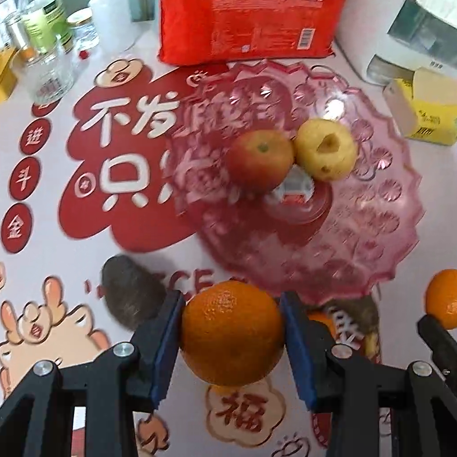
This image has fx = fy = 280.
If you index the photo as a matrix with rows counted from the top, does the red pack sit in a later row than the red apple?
no

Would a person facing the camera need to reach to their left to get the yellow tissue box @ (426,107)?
yes

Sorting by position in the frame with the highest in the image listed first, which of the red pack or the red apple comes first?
the red pack

